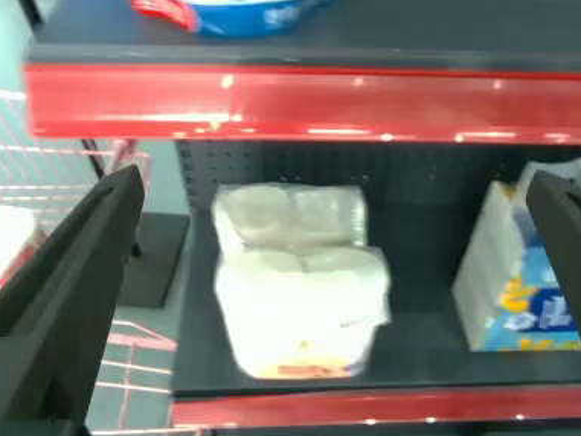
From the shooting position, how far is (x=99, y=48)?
282 mm

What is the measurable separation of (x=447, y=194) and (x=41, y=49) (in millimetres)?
564

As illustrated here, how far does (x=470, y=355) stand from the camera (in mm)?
570

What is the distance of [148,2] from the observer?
28.9 centimetres

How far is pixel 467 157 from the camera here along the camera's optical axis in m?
0.665

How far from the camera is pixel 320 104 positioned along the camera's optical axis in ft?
0.968

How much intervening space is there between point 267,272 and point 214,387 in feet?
0.559

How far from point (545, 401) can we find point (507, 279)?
0.178m

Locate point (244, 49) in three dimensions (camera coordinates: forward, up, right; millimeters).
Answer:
(284, 97, -27)

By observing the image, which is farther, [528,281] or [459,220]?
[459,220]

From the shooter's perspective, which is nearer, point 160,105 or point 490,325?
point 160,105

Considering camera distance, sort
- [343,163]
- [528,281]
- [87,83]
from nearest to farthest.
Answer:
[87,83] → [528,281] → [343,163]

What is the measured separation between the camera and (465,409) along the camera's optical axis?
0.578 metres

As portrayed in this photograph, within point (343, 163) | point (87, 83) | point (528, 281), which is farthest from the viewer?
point (343, 163)

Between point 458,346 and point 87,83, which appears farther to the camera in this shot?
point 458,346

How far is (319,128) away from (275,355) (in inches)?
12.47

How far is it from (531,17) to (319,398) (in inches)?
17.32

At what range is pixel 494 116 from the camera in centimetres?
29.2

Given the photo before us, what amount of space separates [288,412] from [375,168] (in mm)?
331

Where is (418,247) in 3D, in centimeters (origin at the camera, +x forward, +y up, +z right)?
(66.5, -4.0, 16.9)

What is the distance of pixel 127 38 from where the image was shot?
290 millimetres

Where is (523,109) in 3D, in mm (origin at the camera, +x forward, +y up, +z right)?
(291, 65, 138)

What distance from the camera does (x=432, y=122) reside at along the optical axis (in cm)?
29.7
